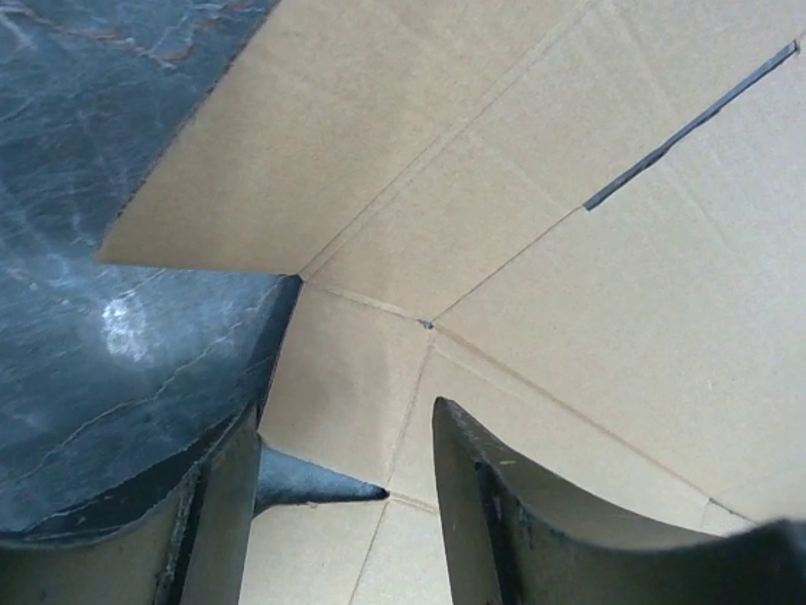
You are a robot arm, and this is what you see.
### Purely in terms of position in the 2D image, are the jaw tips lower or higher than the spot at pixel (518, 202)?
lower

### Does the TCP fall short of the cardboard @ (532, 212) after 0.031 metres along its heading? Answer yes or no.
yes

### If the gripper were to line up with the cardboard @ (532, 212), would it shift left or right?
right

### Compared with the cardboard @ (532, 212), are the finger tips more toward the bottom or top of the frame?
bottom

